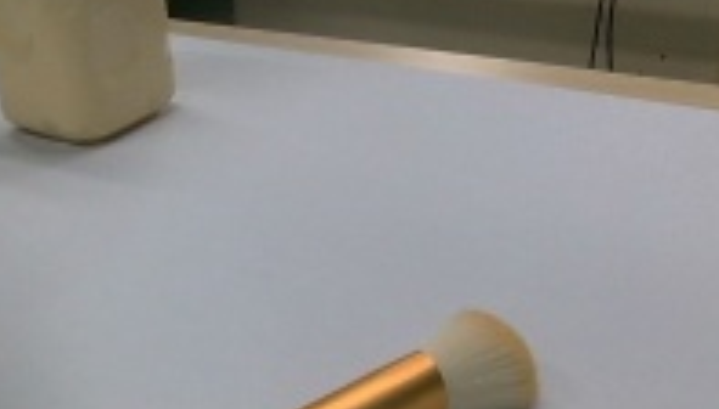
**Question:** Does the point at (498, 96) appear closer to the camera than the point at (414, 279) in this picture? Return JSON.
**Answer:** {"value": false}

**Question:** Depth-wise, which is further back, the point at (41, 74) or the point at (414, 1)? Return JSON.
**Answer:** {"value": "point at (414, 1)"}

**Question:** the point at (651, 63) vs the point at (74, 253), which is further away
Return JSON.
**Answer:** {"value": "point at (651, 63)"}

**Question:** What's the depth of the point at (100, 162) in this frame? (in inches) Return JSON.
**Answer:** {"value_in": 15.4}

